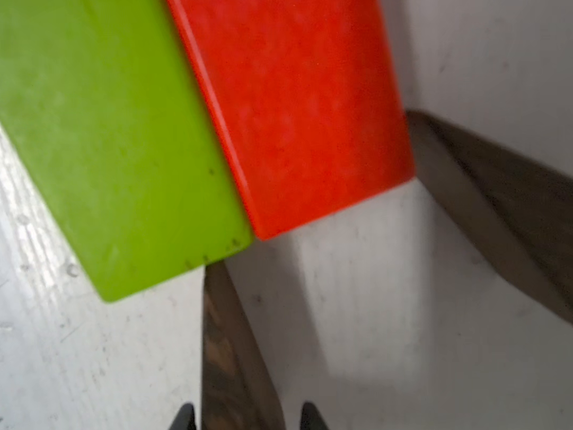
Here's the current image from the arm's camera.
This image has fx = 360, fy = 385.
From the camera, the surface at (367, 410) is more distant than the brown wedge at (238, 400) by 4.6 centimeters.
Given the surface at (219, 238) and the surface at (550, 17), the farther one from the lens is the surface at (550, 17).
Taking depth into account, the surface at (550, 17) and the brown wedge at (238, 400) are 10.6 centimeters apart.
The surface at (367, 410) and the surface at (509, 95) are 9.3 centimeters apart.
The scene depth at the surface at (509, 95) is 9.4 centimeters.
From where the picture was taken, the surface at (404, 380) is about 11.6 centimeters away.
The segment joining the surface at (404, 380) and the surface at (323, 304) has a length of 3.9 centimeters.
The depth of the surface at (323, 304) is 10.2 centimeters.
